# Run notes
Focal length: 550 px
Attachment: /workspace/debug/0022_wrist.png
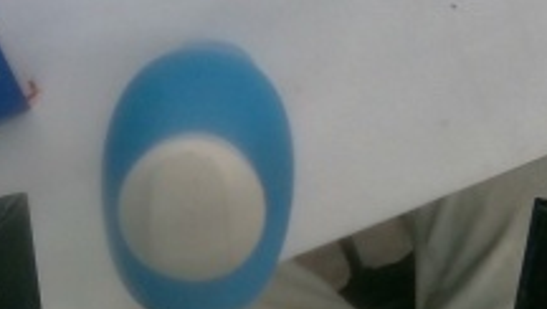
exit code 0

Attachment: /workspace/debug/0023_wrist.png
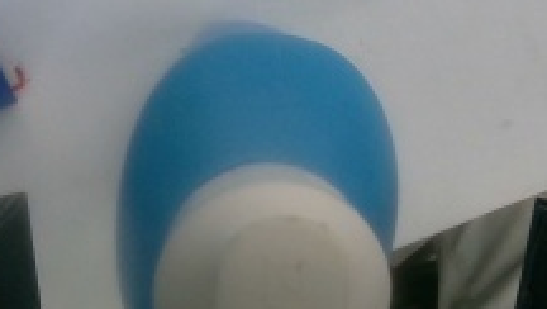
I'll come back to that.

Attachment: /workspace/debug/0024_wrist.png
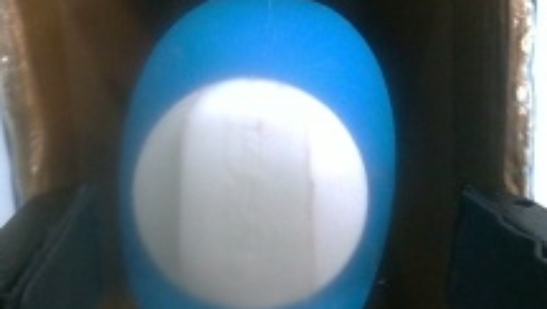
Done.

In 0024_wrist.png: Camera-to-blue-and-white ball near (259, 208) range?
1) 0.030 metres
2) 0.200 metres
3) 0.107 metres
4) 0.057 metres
3
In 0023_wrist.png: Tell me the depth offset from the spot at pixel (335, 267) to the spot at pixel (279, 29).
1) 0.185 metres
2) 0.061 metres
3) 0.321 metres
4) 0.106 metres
1
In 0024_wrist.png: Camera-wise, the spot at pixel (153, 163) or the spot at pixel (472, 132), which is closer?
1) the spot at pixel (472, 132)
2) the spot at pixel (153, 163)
2
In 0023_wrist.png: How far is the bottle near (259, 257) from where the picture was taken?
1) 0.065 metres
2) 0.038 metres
1
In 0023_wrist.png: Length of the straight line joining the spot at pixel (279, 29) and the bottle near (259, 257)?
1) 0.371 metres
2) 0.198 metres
2
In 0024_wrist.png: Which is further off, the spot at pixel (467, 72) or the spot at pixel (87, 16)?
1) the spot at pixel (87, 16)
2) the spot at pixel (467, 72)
1
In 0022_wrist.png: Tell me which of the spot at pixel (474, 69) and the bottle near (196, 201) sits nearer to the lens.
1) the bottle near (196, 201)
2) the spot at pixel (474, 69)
1
